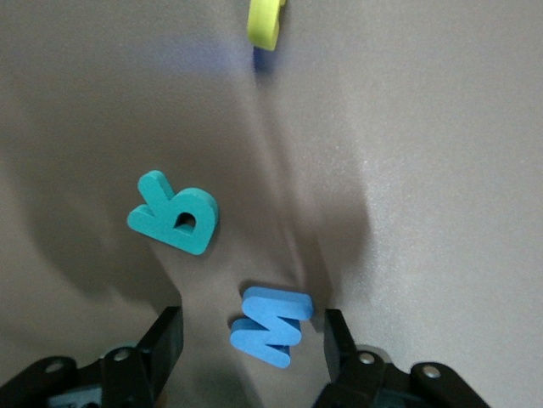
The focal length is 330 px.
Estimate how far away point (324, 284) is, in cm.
14.8
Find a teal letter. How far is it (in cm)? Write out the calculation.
Pixel: (176, 213)
Opposite edges: (143, 199), (214, 229)
Size in the image = √((214 - 143)² + (229 - 199)²) = 77 px
Actual size ≈ 3.0 cm
Distance = focal length × actual size / size in the image = 330 × 3.0 / 77 = 12.9 cm
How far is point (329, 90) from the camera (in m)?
0.121
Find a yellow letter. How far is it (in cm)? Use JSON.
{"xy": [264, 22], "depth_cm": 9.6}
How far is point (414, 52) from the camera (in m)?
0.116
